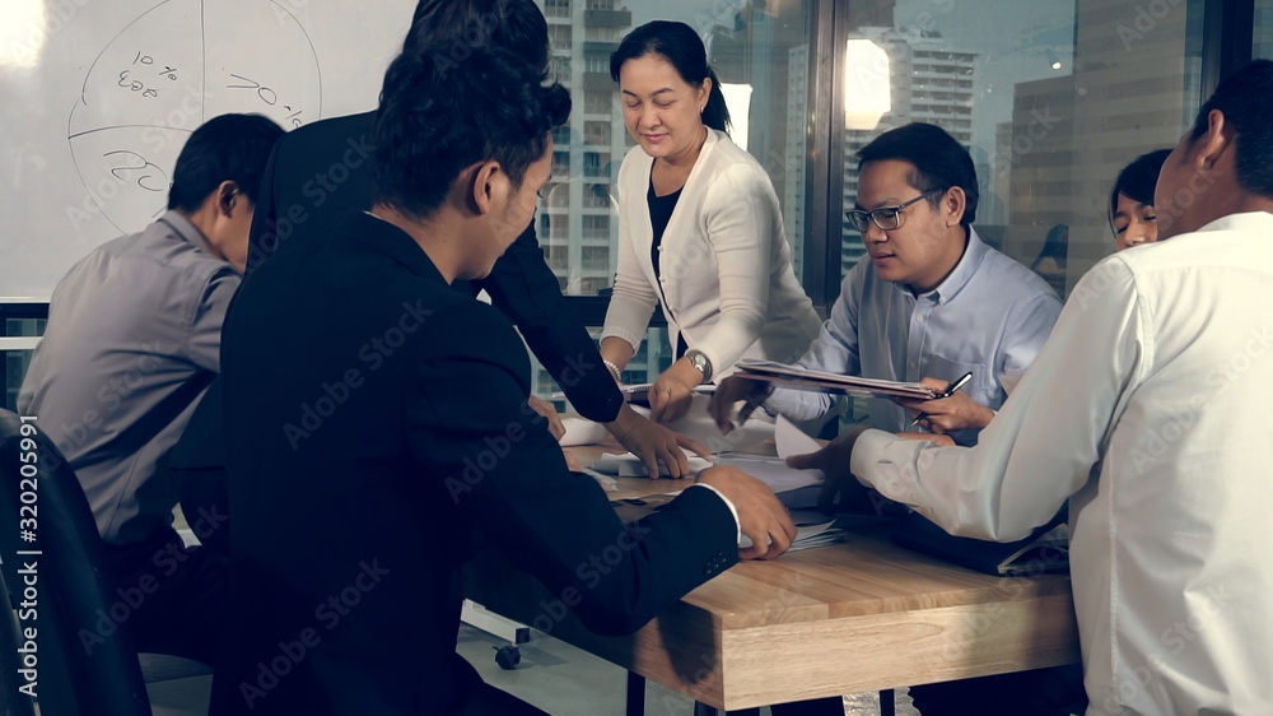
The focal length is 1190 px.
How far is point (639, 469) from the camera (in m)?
1.96
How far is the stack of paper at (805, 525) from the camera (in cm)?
150.1
